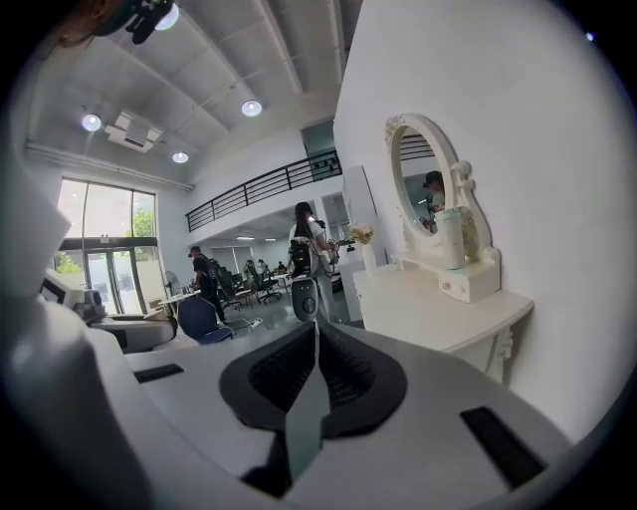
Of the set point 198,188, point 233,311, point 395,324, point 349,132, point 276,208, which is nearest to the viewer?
point 395,324

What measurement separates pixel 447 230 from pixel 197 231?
6623 mm

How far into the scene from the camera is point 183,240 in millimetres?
4524

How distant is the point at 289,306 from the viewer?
3038mm

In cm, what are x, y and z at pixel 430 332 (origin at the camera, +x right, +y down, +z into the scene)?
(26.3, 19.1, 28.6)

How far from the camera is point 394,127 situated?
58.7cm

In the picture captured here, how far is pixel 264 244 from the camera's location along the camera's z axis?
5.746 meters

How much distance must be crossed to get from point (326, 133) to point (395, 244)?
4.366 m

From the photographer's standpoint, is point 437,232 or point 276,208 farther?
point 276,208

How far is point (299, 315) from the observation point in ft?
4.603

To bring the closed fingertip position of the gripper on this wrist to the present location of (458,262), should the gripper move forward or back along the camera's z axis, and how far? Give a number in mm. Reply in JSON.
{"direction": "forward", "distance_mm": 259}

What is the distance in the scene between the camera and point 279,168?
3917mm

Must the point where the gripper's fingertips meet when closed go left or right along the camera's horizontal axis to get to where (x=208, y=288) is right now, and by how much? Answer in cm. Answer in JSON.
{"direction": "left", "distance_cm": 207.2}

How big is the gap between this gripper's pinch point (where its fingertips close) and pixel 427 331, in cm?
35.3

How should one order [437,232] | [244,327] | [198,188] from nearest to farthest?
[437,232], [244,327], [198,188]

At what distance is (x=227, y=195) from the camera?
14.151 feet

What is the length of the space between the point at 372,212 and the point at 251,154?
445.9 cm

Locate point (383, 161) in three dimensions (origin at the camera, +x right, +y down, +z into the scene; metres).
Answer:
(0.490, -0.697, 1.006)

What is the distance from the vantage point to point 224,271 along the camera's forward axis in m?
3.169

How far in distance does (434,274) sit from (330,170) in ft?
12.781

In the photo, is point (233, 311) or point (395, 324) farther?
point (233, 311)

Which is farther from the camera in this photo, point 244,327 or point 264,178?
point 264,178

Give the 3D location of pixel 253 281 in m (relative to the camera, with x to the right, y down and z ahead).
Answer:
(-1.645, 0.719, 3.492)

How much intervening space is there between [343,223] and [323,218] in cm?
86.5

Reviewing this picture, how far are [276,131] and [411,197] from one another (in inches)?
192.21

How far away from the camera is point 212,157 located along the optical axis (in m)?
4.213

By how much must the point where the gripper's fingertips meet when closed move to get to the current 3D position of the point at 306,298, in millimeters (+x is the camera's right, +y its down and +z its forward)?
(-135, 417, 1382)
